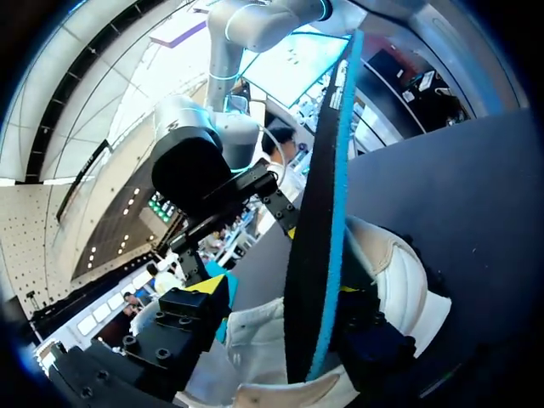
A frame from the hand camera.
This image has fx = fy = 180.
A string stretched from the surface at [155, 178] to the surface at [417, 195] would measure 30.7 cm.
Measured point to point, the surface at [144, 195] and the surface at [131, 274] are 325.0 cm apart.
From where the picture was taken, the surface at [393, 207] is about 22.6 cm away.
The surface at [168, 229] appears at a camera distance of 623.9 cm.
